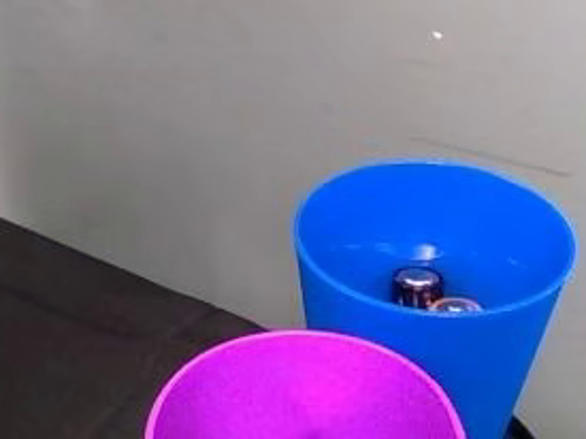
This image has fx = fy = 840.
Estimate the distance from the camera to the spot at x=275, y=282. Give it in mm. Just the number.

861

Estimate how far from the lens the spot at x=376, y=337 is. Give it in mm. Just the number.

180

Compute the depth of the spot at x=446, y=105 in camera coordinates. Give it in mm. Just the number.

647

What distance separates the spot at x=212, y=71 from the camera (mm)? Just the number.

746

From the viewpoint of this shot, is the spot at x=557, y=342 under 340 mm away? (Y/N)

N

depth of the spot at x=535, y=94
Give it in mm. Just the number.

606

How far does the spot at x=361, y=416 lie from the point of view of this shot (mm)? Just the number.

153

